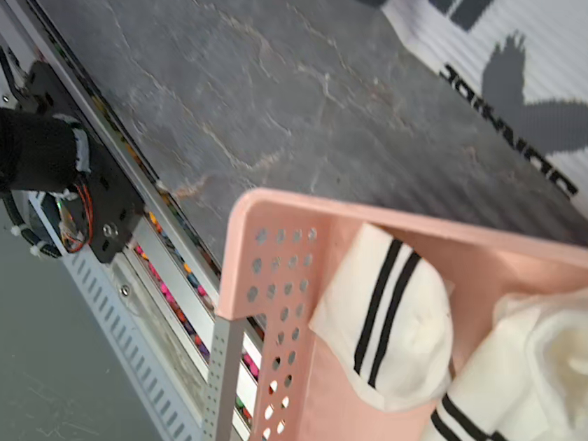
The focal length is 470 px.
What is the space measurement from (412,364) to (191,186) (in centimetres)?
21.5

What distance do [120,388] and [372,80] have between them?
12.73 inches

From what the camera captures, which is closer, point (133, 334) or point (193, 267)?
point (193, 267)

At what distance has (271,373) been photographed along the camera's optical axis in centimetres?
27.4

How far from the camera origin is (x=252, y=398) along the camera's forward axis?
31.1 centimetres

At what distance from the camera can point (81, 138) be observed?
1.384 ft

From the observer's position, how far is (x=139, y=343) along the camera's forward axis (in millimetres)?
402

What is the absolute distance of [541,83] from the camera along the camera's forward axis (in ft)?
0.790

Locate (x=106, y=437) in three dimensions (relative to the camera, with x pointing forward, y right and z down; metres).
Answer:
(0.425, -0.175, 0.190)

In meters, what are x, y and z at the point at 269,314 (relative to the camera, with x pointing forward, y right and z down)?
(0.262, -0.014, 0.050)

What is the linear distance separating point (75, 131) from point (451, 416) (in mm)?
372

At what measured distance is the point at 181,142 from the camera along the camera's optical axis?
37.6 cm

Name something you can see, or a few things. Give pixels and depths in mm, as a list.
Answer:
- pink basket (241, 267): 237 mm

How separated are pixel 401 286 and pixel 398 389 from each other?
0.053 m

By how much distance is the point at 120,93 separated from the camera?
1.370 ft

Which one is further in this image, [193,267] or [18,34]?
[18,34]

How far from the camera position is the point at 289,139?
321mm
